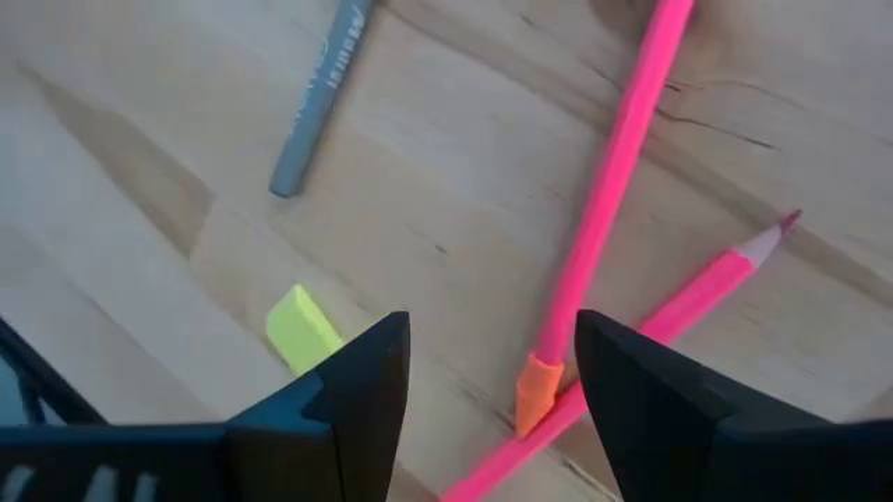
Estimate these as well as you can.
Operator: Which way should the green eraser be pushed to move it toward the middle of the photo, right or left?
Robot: right
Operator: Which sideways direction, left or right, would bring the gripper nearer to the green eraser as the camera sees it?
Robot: left
